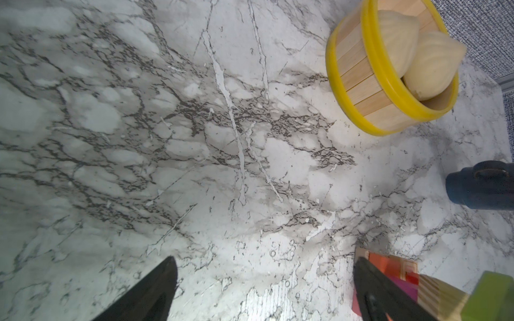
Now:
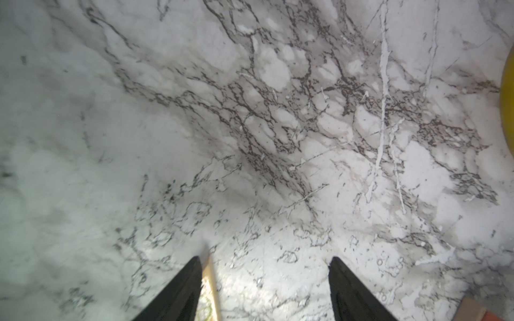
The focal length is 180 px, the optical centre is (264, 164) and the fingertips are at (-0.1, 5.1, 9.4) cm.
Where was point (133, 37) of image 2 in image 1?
out of view
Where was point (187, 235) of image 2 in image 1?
out of view
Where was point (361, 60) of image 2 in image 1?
[197, 83]
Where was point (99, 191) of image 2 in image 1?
out of view
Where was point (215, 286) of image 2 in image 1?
out of view
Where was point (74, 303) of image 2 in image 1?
out of view
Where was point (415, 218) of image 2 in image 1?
[293, 201]
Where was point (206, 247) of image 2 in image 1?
out of view
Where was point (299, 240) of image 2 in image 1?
[180, 271]
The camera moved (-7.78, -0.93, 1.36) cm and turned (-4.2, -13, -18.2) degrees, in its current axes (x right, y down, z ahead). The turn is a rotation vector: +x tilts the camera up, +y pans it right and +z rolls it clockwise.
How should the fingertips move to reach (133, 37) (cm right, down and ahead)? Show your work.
Same point in image 1: out of view, so can't triangulate
Depth by eye ≈ 11.4 cm
Right of the camera ≈ -8.3 cm
Down from the camera ≈ -7.6 cm
Offset = (right, down, depth) − fingertips = (-8.3, -7.6, 11.4) − (-0.1, 5.1, 9.4) = (-8.2, -12.7, 2.0) cm
Between the fingers? no
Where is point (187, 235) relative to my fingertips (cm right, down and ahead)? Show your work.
Same point in image 1: out of view, so can't triangulate
Depth by eye ≈ 12.4 cm
Right of the camera ≈ -5.3 cm
Down from the camera ≈ 4.6 cm
Offset = (right, down, depth) − fingertips = (-5.3, 4.6, 12.4) − (-0.1, 5.1, 9.4) = (-5.2, -0.5, 3.0) cm
Between the fingers? no
